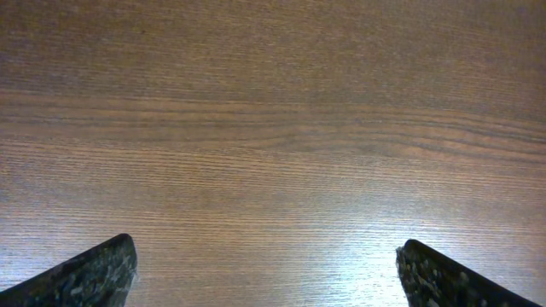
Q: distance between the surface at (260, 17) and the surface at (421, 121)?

About 6.3 inches, straight-line.

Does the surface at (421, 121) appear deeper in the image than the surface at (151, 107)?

yes

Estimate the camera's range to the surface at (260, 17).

8.2 inches or so.

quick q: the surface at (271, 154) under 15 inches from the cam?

yes

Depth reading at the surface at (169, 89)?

I'd say 7.9 inches.

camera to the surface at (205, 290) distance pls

It's roughly 8.5 inches from the lens.

